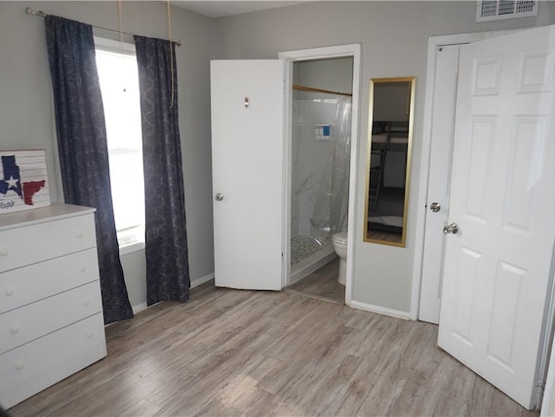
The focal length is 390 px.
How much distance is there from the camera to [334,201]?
4.50 meters

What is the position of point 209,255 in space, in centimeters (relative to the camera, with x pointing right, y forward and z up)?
(-69, 398, -47)

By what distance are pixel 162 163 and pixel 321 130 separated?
1.83 metres

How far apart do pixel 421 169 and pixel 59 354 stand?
2682mm

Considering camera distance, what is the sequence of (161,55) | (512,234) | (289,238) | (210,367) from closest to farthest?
(512,234) → (210,367) → (161,55) → (289,238)

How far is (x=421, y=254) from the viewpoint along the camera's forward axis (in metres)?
3.02

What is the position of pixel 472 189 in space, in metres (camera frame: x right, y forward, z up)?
(1.18, 2.35, 0.11)

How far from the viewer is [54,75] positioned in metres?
2.53

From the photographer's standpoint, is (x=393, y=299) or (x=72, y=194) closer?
(x=72, y=194)

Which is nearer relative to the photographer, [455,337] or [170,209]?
[455,337]

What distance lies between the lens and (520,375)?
211 cm

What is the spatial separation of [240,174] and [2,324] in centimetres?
204

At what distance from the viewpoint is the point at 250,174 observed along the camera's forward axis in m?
3.52

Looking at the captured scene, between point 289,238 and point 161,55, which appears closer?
point 161,55

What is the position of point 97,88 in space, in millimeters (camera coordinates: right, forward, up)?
(-1230, 2724, 818)

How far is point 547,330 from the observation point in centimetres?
199

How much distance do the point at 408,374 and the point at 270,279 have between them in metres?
1.56

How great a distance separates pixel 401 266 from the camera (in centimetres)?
312

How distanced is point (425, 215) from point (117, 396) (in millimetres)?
2379

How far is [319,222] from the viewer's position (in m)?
4.49

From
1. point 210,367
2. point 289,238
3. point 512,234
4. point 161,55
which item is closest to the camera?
point 512,234

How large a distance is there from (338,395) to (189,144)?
2437mm

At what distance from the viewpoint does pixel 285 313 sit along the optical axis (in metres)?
3.26
